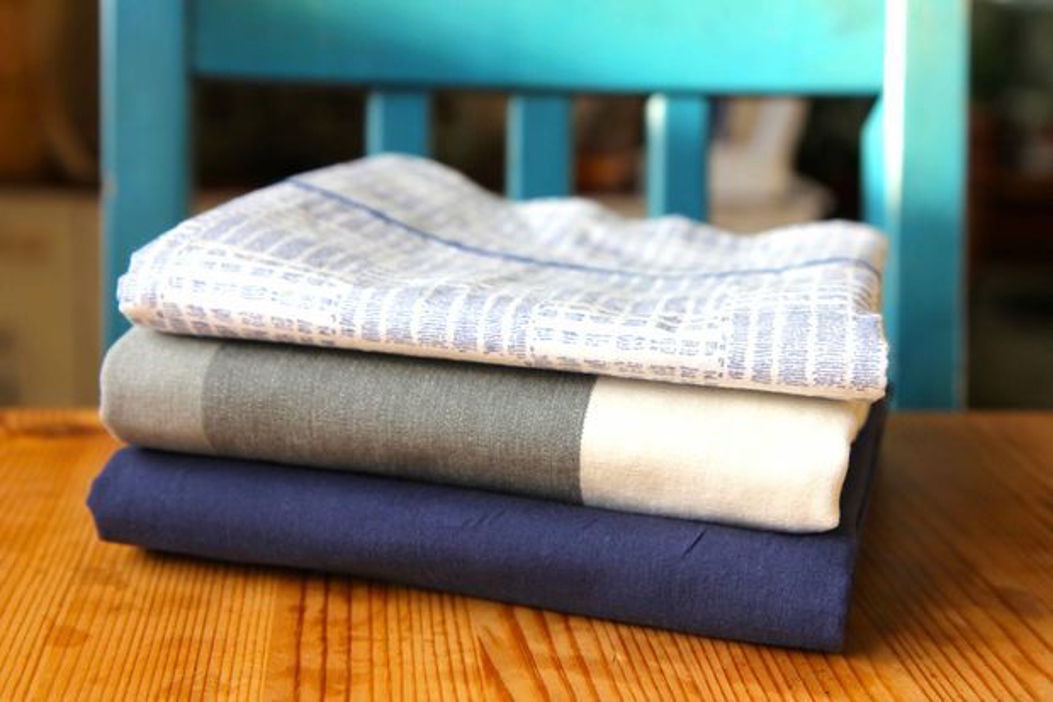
Checking: how far is the folded linen towel located at (496,541) from my camera right now?
68.9 cm

Give the 3D distance separating the gray folded fabric located at (489,430) and the folded linen towel located at (496,541).
3.5 cm

The gray folded fabric located at (489,430) — depth?
68.3 cm

